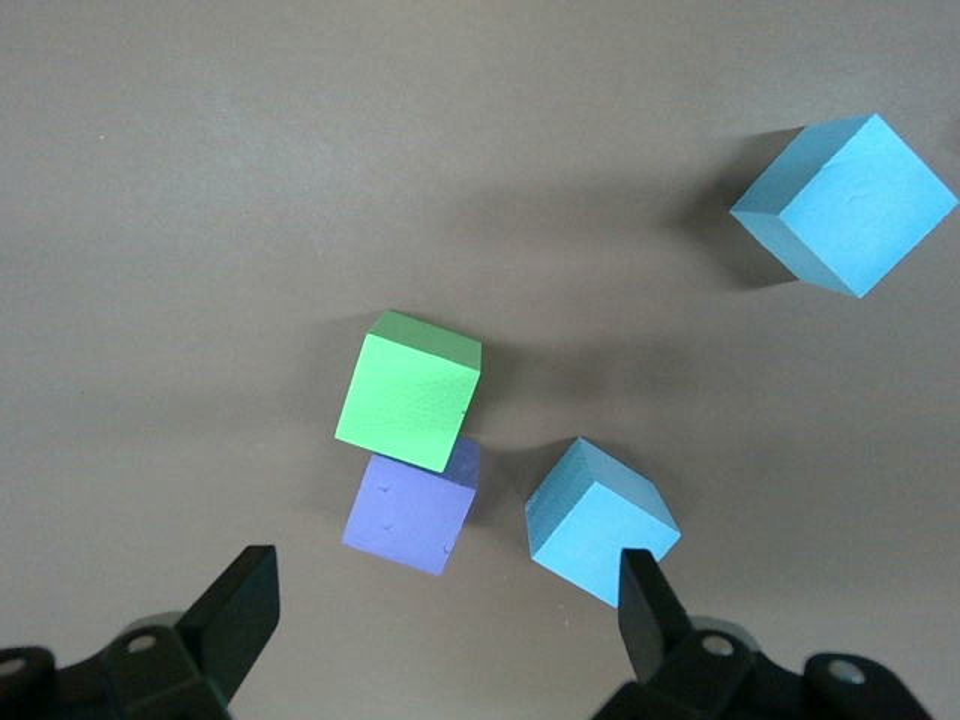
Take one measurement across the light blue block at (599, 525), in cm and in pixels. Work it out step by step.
Physical size ≈ 7.8 cm
Edges: (565, 578), (634, 472)
Size in pixels = sqrt((634 - 565)^2 + (578 - 472)^2) = 126 px
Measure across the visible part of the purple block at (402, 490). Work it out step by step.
Physical size ≈ 6.0 cm
Edges: (363, 476), (467, 513)
Size in pixels = sqrt((467 - 363)^2 + (513 - 476)^2) = 110 px
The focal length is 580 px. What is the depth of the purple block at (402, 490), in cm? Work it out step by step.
Distance = focal length * physical size / size in pixels = 580 * 6.0 / 110 = 31.6 cm
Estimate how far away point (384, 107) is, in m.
0.313
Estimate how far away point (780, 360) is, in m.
0.355
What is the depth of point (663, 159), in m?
0.321
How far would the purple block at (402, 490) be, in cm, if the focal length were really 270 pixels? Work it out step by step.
Distance = focal length * physical size / size in pixels = 270 * 6.0 / 110 = 14.7 cm
